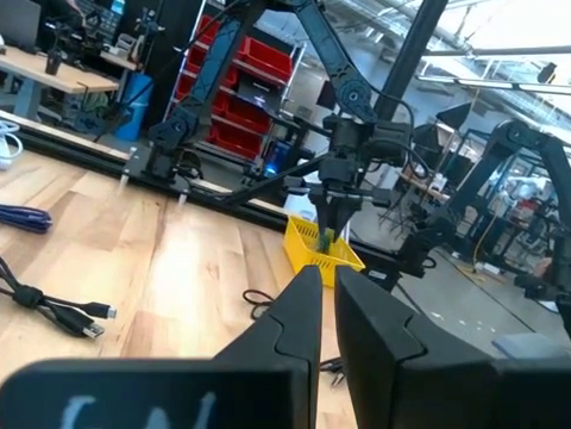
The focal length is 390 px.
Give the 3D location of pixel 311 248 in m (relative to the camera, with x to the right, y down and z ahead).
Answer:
(0.050, 0.066, 0.745)

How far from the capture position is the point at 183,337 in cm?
38.4

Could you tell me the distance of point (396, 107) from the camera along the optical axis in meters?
0.76

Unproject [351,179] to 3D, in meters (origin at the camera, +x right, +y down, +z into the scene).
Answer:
(0.108, -0.057, 0.629)

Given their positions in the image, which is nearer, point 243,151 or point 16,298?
point 16,298

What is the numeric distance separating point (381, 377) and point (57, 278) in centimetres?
40.8

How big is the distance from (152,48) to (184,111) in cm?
380.7

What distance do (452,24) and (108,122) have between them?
161.28 inches

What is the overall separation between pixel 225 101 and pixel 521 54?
338.3 centimetres

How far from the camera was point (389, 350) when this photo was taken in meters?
0.06

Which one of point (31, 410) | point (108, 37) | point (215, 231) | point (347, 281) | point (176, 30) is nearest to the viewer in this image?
point (31, 410)

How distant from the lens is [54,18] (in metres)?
2.13

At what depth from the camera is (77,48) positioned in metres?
2.15

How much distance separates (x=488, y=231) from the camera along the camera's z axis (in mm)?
4524

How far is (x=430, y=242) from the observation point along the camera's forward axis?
89.4cm

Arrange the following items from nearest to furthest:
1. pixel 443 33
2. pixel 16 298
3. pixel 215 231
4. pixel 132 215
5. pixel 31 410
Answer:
pixel 31 410, pixel 16 298, pixel 132 215, pixel 215 231, pixel 443 33

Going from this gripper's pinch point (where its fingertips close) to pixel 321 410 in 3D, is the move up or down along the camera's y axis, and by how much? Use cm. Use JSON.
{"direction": "down", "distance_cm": 16.8}

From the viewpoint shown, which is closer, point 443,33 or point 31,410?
point 31,410

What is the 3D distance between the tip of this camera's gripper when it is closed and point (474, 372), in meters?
0.07

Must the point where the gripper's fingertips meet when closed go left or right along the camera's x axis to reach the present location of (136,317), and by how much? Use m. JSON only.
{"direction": "left", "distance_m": 0.160}

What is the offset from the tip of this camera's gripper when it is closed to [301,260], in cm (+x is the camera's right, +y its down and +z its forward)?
(1.4, 5.4, 51.6)

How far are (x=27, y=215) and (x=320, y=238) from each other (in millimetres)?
414

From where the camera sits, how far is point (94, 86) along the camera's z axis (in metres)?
1.88

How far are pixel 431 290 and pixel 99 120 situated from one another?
3.12m

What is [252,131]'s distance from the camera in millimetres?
3743

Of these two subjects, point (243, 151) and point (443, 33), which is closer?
point (243, 151)

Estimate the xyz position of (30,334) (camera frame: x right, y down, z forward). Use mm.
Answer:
(-206, 97, 312)
